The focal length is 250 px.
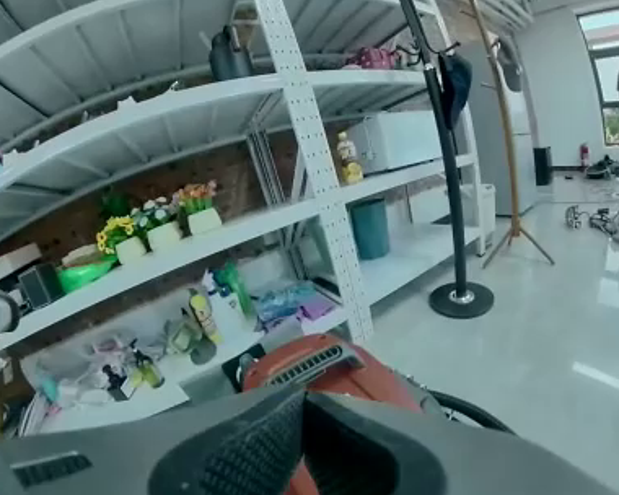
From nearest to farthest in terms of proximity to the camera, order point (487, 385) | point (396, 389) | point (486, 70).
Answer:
1. point (396, 389)
2. point (487, 385)
3. point (486, 70)

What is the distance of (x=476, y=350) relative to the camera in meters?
0.71

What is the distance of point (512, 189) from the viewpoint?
1.08 meters

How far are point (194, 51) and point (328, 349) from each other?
1329 millimetres

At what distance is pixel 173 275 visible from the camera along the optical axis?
1224 mm

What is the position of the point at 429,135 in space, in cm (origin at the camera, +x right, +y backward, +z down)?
(58.3, -109.8, -55.7)

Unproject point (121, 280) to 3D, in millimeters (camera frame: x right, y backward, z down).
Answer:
(-525, -586, 84)

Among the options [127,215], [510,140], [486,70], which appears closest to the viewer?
[127,215]

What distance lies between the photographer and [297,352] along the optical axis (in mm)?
350

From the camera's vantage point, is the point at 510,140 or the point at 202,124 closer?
the point at 202,124

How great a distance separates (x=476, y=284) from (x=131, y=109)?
4.846 feet

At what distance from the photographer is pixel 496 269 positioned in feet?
3.73

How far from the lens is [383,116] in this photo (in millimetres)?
978

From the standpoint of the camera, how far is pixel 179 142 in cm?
100.4

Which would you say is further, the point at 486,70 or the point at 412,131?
the point at 486,70

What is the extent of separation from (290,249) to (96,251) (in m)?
0.98

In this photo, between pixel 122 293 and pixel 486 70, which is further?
pixel 486 70

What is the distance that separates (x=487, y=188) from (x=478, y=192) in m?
0.16

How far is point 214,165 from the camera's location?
1.26 m

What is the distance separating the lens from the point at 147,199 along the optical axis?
1.13 metres

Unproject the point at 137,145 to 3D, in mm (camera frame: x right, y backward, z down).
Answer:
(-670, -828, -410)

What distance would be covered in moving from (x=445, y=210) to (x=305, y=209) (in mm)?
1745

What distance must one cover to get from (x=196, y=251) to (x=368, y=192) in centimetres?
62.8
